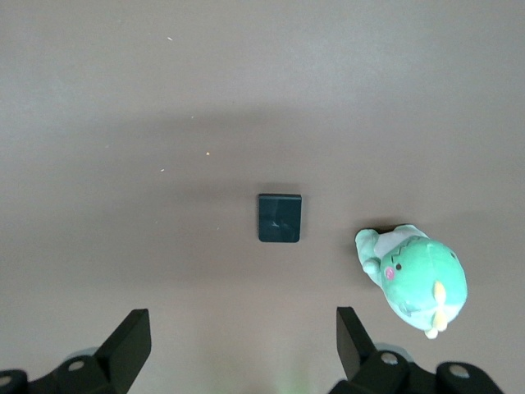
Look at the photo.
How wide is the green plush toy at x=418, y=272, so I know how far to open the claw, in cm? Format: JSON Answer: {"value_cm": 9.9}
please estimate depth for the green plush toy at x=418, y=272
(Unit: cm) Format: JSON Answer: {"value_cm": 38.9}
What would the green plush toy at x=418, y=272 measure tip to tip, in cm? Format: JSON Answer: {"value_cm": 18.2}
